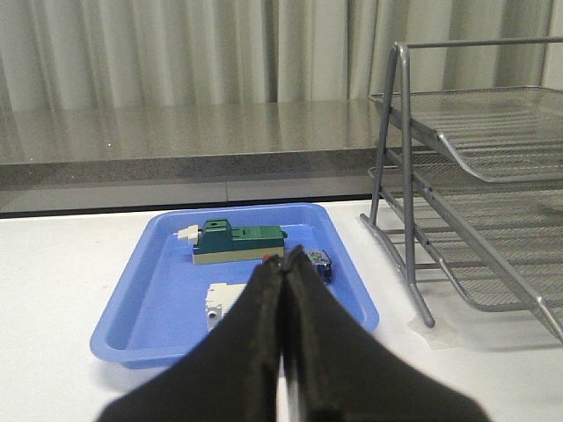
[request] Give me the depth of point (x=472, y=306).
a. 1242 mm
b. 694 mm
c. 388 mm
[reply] c. 388 mm
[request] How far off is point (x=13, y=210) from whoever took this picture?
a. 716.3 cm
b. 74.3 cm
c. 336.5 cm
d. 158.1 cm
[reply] b. 74.3 cm
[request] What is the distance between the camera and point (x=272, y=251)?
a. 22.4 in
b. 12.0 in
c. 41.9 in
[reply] a. 22.4 in
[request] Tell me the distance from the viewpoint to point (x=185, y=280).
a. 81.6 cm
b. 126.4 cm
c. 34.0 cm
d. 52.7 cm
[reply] d. 52.7 cm
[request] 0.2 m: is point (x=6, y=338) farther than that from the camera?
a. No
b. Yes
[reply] b. Yes
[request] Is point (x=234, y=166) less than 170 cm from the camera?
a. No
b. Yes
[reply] b. Yes
